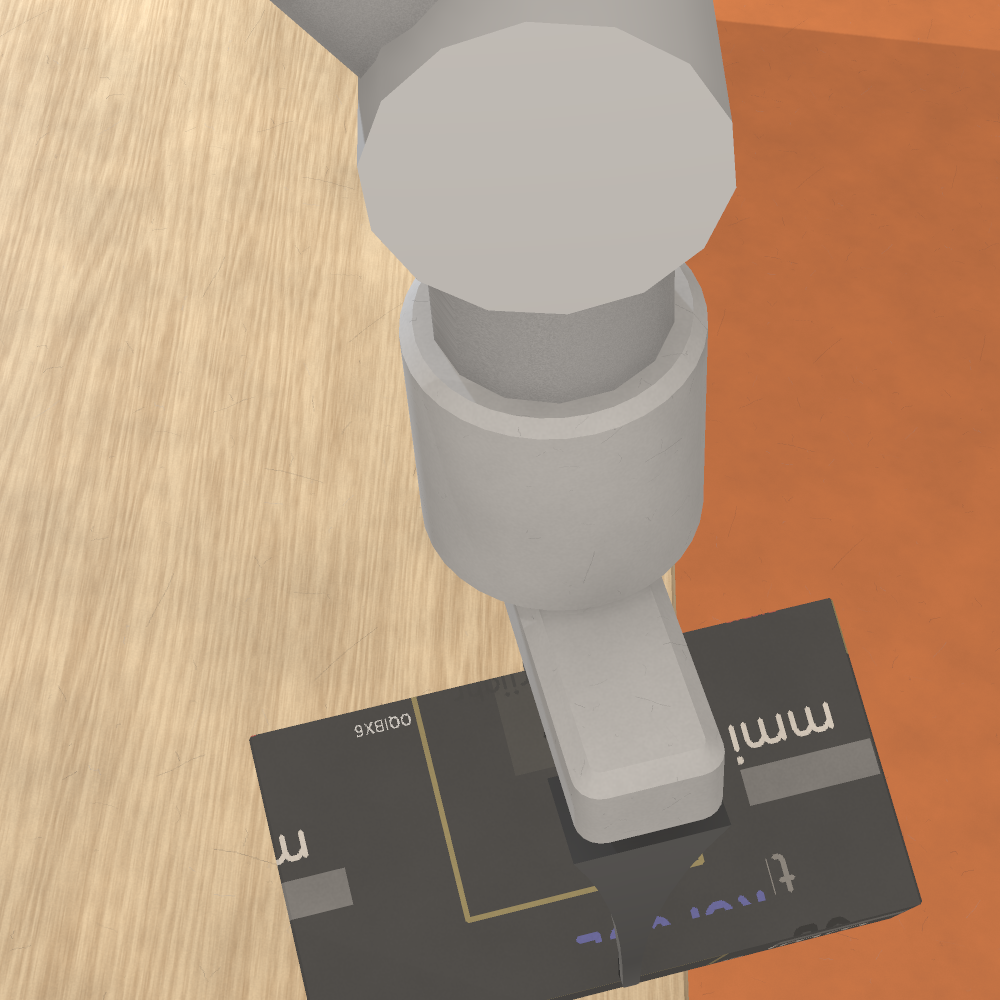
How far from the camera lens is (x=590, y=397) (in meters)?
0.457

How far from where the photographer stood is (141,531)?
0.914m

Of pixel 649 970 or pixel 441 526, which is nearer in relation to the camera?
pixel 441 526

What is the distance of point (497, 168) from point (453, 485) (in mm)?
104

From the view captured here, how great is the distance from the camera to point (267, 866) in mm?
816

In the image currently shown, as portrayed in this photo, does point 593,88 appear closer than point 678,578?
Yes

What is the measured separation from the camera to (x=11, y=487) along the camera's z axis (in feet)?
3.024

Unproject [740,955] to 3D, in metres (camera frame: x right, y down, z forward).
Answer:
(0.068, 0.129, 0.643)

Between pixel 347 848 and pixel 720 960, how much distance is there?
113 mm

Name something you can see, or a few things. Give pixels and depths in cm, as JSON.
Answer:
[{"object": "box", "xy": [483, 861], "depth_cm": 61.6}]

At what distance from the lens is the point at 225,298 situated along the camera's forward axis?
1009 millimetres

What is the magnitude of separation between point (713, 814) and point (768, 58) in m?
1.802

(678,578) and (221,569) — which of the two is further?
(678,578)

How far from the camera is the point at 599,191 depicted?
39.6 cm

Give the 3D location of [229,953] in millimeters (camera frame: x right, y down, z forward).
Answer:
(-94, 158, 791)

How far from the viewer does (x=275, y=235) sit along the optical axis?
3.412 feet

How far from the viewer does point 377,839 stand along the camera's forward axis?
61.7cm

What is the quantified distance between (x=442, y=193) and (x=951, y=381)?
160.0 cm
